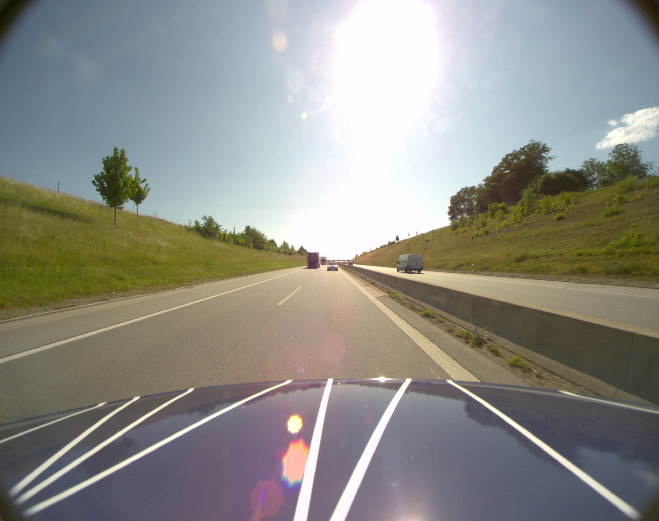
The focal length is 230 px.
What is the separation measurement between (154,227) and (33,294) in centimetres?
2304

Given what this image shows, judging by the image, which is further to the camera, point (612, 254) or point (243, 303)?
point (612, 254)

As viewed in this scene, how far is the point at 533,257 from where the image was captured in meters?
24.2

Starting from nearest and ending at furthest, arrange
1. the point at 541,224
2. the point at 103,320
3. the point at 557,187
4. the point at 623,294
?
the point at 103,320 → the point at 623,294 → the point at 541,224 → the point at 557,187

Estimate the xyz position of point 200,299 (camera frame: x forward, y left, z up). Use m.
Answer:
(11.19, 6.29, -1.74)

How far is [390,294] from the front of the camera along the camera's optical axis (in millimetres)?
10688

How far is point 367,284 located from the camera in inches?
644

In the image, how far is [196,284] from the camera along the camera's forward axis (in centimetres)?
1733

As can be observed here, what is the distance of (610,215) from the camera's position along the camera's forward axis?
80.9 ft

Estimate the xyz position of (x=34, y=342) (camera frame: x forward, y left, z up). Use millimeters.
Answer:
(5394, 6908, -1846)

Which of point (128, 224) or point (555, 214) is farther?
point (555, 214)

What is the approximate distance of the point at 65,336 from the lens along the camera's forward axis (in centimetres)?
578

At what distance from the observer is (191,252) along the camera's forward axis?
86.0 feet

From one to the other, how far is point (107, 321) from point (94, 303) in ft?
14.7

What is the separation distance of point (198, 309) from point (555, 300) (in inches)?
549

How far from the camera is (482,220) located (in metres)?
57.9

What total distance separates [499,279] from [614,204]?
22.6m

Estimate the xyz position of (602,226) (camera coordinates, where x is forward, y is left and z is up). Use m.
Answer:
(23.32, -27.43, 3.70)

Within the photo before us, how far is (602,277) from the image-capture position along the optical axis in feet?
50.9

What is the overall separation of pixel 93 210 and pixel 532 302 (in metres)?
35.5

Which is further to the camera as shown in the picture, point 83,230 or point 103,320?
point 83,230

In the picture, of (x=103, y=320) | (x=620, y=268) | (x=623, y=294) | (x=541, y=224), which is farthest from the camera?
(x=541, y=224)

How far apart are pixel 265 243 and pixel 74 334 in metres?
65.3
